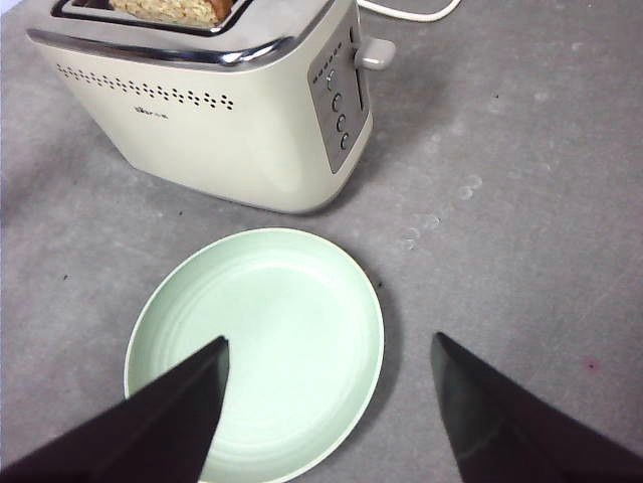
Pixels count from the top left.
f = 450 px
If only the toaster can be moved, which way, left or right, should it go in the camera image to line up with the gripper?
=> Right
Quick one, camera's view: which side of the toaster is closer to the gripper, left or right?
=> Right
